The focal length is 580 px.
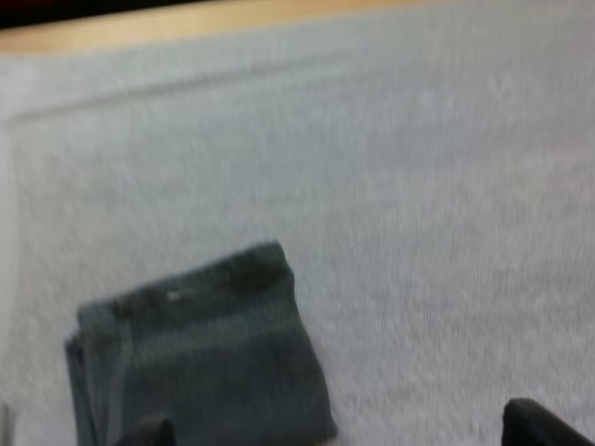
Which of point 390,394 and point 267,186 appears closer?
point 390,394

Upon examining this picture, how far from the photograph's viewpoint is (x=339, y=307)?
0.43m

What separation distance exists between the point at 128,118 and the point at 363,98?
0.723 feet

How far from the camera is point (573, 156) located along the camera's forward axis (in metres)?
0.47

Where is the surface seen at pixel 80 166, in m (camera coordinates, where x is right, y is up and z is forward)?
(-0.193, 0.050, 0.527)

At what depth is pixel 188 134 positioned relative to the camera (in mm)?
535

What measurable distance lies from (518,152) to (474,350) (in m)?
0.18

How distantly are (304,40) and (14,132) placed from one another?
0.29m

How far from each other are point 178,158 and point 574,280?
33.7 cm

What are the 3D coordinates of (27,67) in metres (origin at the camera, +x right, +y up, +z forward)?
(-0.279, 0.161, 0.615)

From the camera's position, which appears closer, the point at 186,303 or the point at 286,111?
the point at 186,303

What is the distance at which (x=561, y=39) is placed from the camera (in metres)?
0.55

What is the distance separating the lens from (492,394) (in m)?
0.38

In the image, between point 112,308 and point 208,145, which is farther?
point 208,145

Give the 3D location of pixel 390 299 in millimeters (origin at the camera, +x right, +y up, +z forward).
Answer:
(68, -56, 426)

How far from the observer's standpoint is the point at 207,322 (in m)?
0.39

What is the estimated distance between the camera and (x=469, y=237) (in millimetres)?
443

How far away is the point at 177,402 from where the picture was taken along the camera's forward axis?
35.8 cm

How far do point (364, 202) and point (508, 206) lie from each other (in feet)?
0.37

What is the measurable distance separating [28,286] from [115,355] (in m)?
0.12

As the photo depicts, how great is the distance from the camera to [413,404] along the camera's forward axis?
0.38 m
